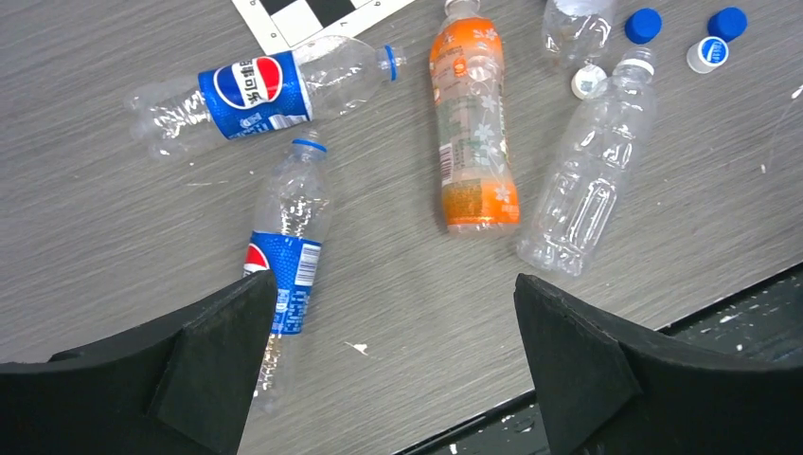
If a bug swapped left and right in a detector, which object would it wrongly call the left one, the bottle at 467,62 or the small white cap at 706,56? the small white cap
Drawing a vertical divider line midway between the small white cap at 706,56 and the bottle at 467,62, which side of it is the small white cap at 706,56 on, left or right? right
